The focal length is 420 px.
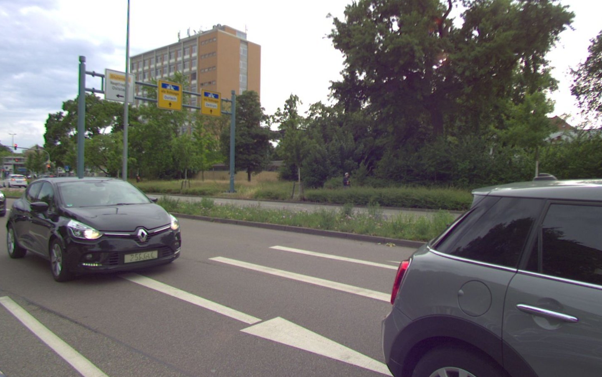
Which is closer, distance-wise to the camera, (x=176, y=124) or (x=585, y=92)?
(x=585, y=92)

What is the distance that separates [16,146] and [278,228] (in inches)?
2609

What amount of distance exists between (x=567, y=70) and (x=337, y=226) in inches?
762

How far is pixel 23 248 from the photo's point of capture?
7005 mm

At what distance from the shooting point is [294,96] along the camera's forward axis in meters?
51.7

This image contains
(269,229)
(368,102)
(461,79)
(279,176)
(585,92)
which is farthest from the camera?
(279,176)

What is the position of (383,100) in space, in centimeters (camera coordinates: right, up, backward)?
(566, 585, -2811)

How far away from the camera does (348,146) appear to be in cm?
3845

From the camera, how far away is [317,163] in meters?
37.6

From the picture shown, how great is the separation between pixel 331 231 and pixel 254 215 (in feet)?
13.5

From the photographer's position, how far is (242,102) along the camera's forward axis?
48473 mm

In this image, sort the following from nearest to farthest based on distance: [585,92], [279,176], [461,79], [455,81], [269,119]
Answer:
[585,92] < [461,79] < [455,81] < [269,119] < [279,176]

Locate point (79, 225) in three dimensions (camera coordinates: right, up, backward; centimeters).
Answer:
(-313, -51, -612)

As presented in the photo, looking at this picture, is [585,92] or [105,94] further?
[105,94]

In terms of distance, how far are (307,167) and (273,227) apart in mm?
26752

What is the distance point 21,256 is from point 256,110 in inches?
1615

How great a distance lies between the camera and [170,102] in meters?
27.5

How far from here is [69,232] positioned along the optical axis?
6.04 metres

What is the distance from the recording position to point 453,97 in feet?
90.1

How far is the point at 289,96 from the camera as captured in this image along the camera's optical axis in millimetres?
51314

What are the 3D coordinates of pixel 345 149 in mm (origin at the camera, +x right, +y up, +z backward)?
(4378, 3682, -39900)

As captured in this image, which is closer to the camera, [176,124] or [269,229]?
[269,229]

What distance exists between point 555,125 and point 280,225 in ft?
42.3
